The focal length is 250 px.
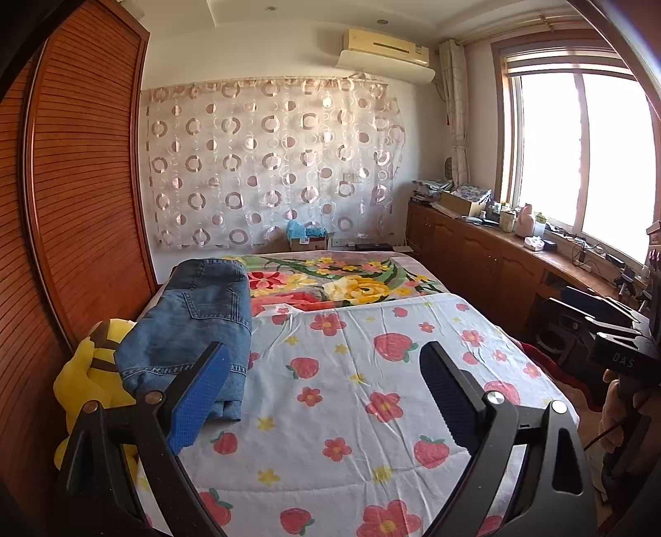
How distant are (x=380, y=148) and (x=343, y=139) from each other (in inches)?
12.62

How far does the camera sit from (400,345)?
1.481ft

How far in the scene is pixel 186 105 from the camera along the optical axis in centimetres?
137.9

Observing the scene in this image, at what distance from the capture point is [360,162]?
1889 millimetres

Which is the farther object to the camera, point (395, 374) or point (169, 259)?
point (169, 259)

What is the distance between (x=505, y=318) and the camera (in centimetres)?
122.2

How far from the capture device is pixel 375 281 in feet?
4.077

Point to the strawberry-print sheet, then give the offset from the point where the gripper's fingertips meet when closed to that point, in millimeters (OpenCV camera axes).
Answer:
[351, 393], offset (40, 130, 217)

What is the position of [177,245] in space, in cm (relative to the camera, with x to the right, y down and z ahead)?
(-119.3, -28.0, 182.6)

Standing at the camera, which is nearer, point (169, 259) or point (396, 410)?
point (396, 410)

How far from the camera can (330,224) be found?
6.782 feet

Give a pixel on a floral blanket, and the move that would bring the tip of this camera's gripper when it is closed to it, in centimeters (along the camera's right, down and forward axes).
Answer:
(339, 281), offset (7.0, -2.6, 109.6)

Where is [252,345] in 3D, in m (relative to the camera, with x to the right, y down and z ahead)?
(-0.126, 0.116, 0.427)

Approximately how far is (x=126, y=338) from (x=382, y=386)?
37.0cm

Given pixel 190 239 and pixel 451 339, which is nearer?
pixel 451 339

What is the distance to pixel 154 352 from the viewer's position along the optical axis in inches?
10.05

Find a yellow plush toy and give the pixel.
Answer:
(93, 372)

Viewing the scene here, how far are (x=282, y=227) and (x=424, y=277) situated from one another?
46.58 inches

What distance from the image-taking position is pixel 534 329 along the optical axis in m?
1.066

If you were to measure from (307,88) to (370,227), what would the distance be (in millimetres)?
1279
